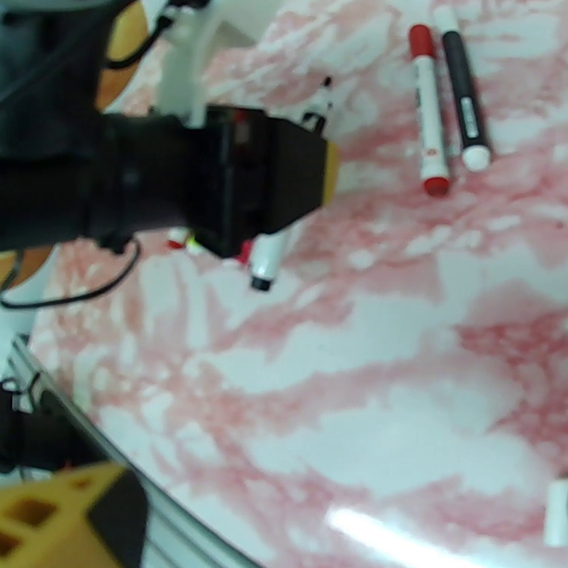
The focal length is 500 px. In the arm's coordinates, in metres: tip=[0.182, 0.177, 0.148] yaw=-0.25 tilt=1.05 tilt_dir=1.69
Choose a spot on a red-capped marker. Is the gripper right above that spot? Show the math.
Red-capped marker: pixel (420, 36)
Going straight down, the gripper lands at: (538, 489)
Offset right in the picture ≈ -0.028 m
Offset up in the picture ≈ 0.294 m
Picture right, in the arm's axes = (cos(yaw), sin(yaw)) = (cos(-0.25), sin(-0.25)) = (0.969, -0.247)
Picture up, in the arm's axes = (-sin(yaw), cos(yaw)) = (0.247, 0.969)
Move = offset right × picture right + offset up × picture up = -0.028 × (0.969, -0.247) + 0.294 × (0.247, 0.969) = (0.045, 0.292) m
Target = tip + move = (0.182, 0.177) + (0.045, 0.292) = (0.227, 0.469) m
Length of the move = √(0.045² + 0.292²) = 0.295 m
Lined up (within 0.02 m)? 0.295 ≥ 0.02, so no
